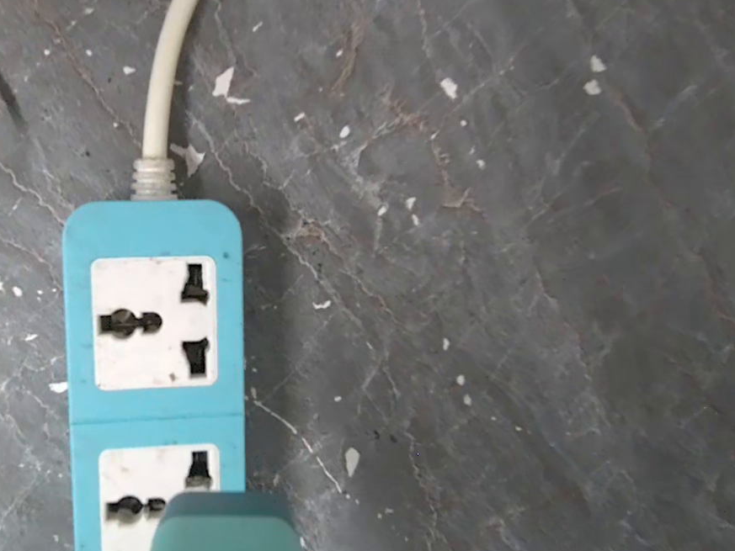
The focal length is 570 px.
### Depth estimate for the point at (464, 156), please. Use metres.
Roughly 0.207 m.

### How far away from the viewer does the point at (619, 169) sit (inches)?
About 8.9 in.

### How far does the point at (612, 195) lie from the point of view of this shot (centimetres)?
Roughly 22.7 cm from the viewpoint.

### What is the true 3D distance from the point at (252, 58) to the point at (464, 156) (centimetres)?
Around 7.8 cm.

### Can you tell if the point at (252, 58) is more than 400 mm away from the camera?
no

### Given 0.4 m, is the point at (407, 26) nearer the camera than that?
yes

